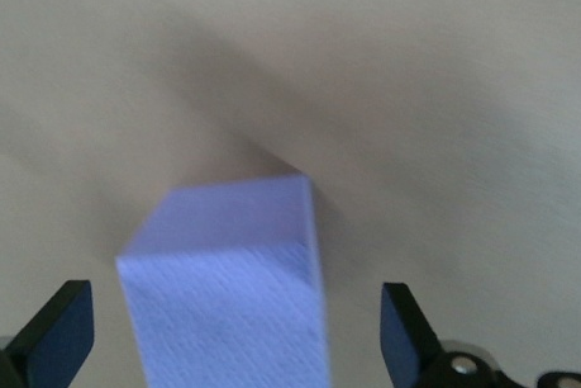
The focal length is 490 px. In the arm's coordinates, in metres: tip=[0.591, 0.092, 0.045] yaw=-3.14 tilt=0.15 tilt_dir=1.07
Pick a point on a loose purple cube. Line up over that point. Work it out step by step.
Loose purple cube: at (232, 312)
Going straight down, the gripper lands at: (236, 310)
Gap right in the picture ≈ 0.000 m
Gap up in the picture ≈ 0.005 m
Picture right, in the arm's axes = (cos(yaw), sin(yaw)) = (cos(-3.14), sin(-3.14)) = (-1.000, -0.002)
Picture up, in the arm's axes = (-sin(yaw), cos(yaw)) = (0.002, -1.000)
Move = gap right * picture right + gap up * picture up = 0.000 * (-1.000, -0.002) + 0.005 * (0.002, -1.000) = (0.000, -0.005) m
Goal = tip + move = (0.591, 0.092) + (0.000, -0.005) = (0.591, 0.087) m
Length of the move = sqrt(0.000^2 + (-0.005)^2) = 0.005 m
Already lined up (within 0.02 m)? 0.005 < 0.02, so yes
